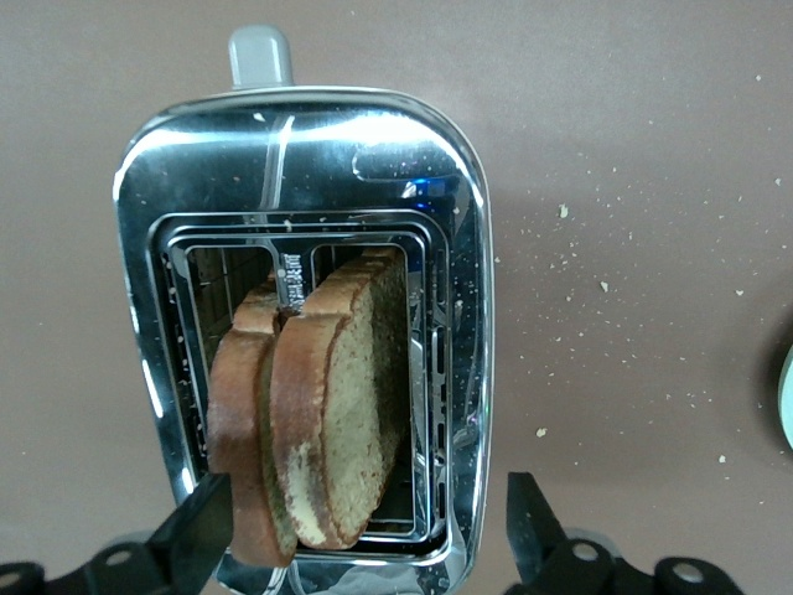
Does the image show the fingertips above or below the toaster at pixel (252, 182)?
below

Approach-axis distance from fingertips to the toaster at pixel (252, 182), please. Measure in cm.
2.0 cm

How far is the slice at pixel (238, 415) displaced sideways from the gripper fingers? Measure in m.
left: 0.045 m

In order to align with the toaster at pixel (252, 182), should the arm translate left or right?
left

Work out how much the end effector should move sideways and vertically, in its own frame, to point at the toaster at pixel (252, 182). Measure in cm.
left: 4.4 cm; up: 10.5 cm

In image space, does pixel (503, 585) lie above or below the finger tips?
below

